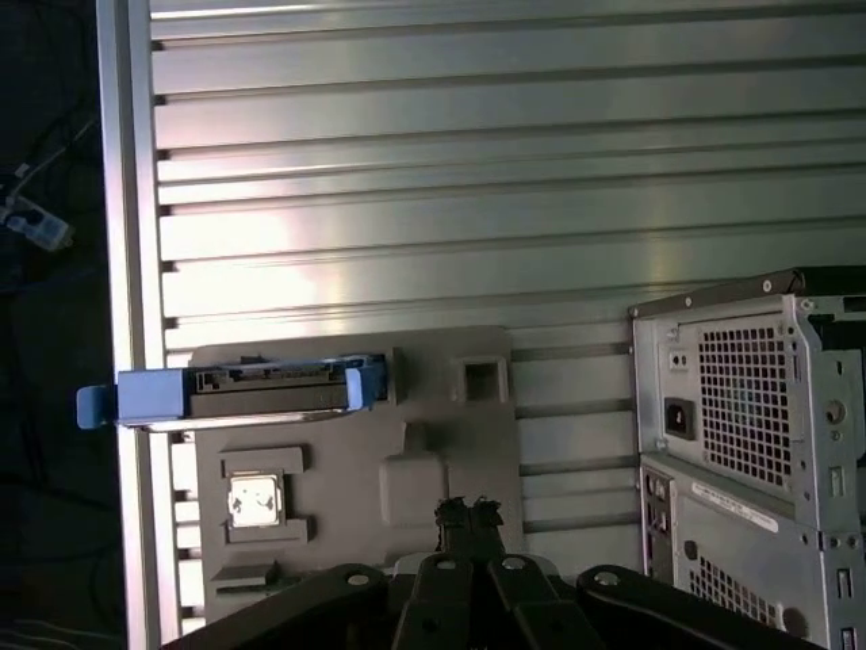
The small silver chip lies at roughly 35 centimeters from the camera.
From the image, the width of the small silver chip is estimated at 3 centimeters.
